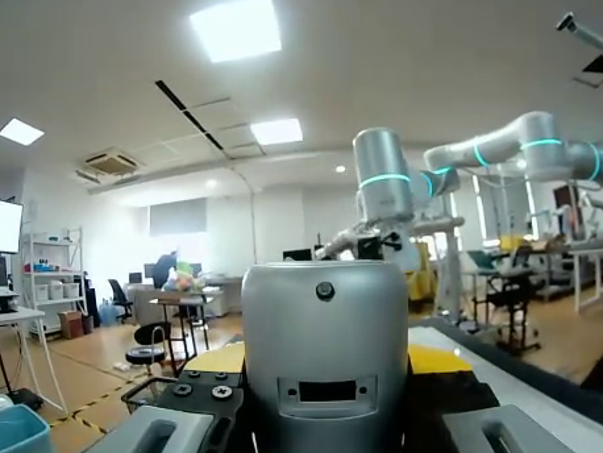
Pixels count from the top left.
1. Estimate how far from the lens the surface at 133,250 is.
17.4 ft
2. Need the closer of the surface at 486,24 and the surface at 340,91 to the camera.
The surface at 486,24
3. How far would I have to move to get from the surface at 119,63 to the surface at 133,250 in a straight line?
15.1 ft
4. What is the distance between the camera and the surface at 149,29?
4.6 ft
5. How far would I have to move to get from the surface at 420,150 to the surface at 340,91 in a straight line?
6.6 ft
